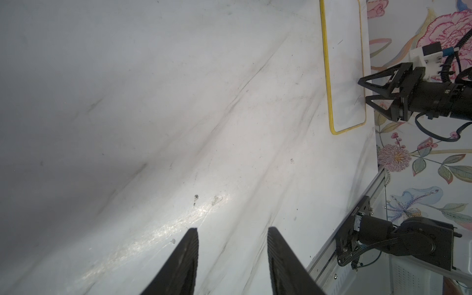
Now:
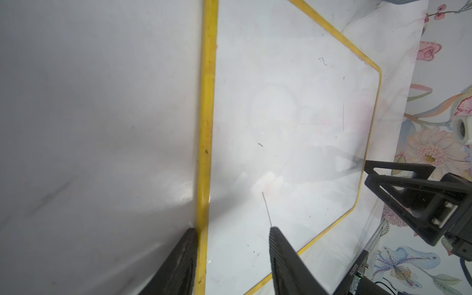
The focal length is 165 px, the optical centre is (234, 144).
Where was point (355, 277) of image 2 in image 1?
[356, 216]
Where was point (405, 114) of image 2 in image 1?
[374, 67]
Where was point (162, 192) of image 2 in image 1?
[153, 108]
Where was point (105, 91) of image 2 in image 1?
[111, 48]
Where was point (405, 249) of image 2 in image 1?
[409, 191]
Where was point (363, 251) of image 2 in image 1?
[364, 196]
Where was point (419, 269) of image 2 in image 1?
[427, 206]
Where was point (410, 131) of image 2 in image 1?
hidden
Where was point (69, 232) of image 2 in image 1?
[106, 123]
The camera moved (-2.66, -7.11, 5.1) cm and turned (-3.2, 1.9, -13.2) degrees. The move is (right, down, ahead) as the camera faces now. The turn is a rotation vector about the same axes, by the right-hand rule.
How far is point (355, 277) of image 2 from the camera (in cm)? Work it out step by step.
Match in image 1: (356, 216)
Lens distortion: small, but non-square pixels can throw off triangulation
Estimated depth ≈ 35.5 cm
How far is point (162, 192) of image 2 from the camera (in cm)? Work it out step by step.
Match in image 1: (153, 108)
Lens distortion: small
Corrected for the turn = (153, 108) rotated by (3.2, -1.9, 13.2) degrees = (157, 79)
Shift in y = 79 - 192 = -113 px
Pixels from centre = 79 - 144 = -65 px
Depth = (focal length × move down - pixels from centre × move ahead) / shift = (165 × (-7.11) - (-65) × 5.1) / (-113) = (-1173.15 - (-331.5)) / (-113) = -841.65 / (-113) = 7.4 cm
